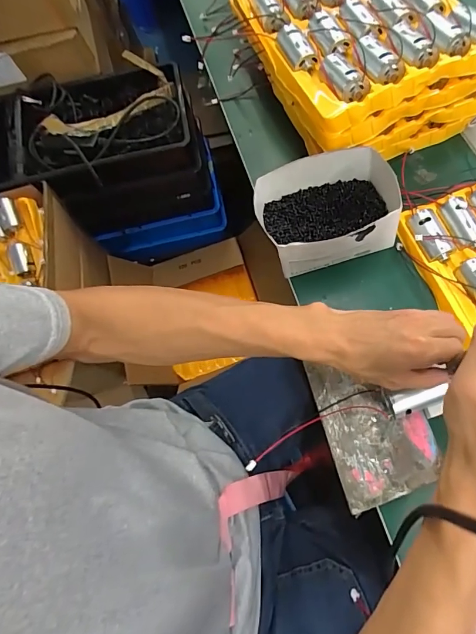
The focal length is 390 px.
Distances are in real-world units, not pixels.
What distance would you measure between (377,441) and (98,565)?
23.7 centimetres

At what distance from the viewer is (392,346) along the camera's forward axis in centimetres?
29.2

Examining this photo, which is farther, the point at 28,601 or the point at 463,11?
the point at 463,11

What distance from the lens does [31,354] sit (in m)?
0.34

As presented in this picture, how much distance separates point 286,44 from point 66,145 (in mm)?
614

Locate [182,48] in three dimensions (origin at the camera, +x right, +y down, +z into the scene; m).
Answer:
(-0.182, -1.025, 1.459)

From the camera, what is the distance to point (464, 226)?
39.4 cm

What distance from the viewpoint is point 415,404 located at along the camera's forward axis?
349 mm

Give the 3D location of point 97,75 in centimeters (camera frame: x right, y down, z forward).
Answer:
(-30.3, -57.0, 94.8)

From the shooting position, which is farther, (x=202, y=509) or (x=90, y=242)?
(x=90, y=242)

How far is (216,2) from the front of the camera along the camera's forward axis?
2.014 ft

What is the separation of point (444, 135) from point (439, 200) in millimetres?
124

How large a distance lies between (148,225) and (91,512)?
0.85 metres

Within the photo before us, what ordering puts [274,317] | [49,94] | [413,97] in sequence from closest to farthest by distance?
[274,317], [413,97], [49,94]

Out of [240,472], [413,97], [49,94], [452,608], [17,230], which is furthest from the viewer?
[49,94]

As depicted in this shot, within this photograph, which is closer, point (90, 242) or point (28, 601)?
point (28, 601)

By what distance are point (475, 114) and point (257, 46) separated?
11.90 inches

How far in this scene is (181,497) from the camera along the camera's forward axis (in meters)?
0.39

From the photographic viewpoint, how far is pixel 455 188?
41.7cm

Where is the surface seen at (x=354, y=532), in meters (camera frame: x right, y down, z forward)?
(0.156, 0.264, 0.500)

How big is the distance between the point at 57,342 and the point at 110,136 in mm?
677

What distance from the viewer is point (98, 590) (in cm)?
25.8

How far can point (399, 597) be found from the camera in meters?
0.21
